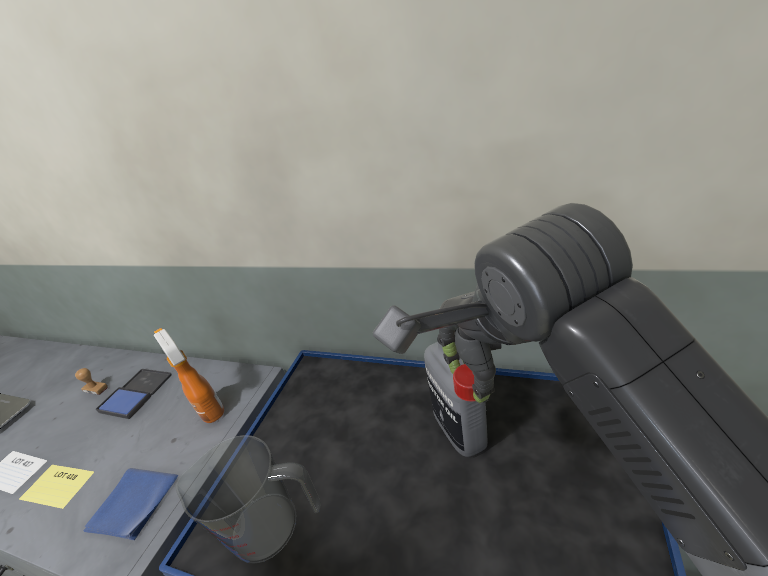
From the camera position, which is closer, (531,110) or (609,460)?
(531,110)

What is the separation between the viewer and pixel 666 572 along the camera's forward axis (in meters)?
0.46

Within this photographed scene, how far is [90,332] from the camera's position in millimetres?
1182

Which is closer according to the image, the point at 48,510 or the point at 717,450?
the point at 717,450

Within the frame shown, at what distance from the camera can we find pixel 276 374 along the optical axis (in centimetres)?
96.1

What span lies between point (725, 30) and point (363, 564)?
0.76 meters

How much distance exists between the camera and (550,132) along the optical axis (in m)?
0.50

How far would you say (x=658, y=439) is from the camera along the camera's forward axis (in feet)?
0.60

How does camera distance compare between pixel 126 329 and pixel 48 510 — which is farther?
pixel 126 329

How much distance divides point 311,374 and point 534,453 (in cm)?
47.1

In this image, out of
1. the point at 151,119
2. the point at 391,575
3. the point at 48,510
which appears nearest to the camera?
the point at 391,575

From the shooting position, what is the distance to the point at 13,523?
74.8 cm

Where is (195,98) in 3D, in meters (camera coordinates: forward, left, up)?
(0.618, 0.302, 0.304)

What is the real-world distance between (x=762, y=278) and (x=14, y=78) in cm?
125.5

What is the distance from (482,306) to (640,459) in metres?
0.12

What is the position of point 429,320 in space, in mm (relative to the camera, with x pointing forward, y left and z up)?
(271, -32, -23)

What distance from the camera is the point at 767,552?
16.1 centimetres

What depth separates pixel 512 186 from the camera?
21.67 inches

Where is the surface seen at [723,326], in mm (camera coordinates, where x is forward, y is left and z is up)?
(578, -508, -58)

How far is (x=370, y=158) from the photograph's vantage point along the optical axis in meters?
0.59

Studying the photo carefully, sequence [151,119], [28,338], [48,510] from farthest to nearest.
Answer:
1. [28,338]
2. [48,510]
3. [151,119]

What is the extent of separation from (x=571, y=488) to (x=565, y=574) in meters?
0.11

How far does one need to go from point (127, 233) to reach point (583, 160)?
90.6 cm
